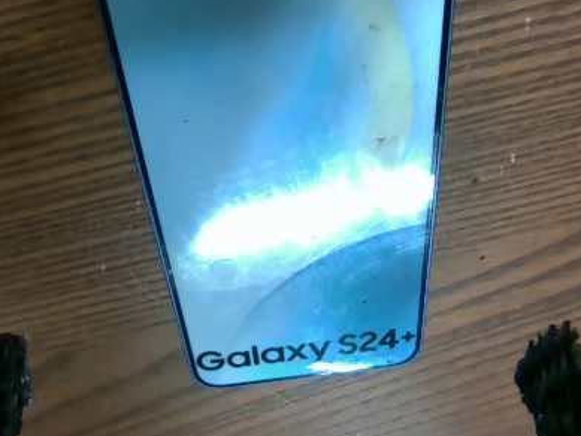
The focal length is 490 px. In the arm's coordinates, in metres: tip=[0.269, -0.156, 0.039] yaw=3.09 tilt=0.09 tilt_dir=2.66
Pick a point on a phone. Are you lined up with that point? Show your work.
Phone: at (284, 145)
Spot straight below the gripper: (247, 242)
Error right in the picture ≈ 0.008 m
Error up in the picture ≈ 0.029 m
Picture right, in the arm's axes = (cos(yaw), sin(yaw)) = (cos(3.09), sin(3.09)) = (-0.999, 0.052)
Picture up, in the arm's axes = (-sin(yaw), cos(yaw)) = (-0.052, -0.999)
Move = error right × picture right + error up × picture up = 0.008 × (-0.999, 0.052) + 0.029 × (-0.052, -0.999) = (-0.010, -0.029) m
Goal = tip + move = (0.269, -0.156) + (-0.010, -0.029) = (0.259, -0.185) m
Length of the move = √((-0.010)² + (-0.029)²) = 0.031 m
Lined up (within 0.02 m)? 0.031 ≥ 0.02, so no
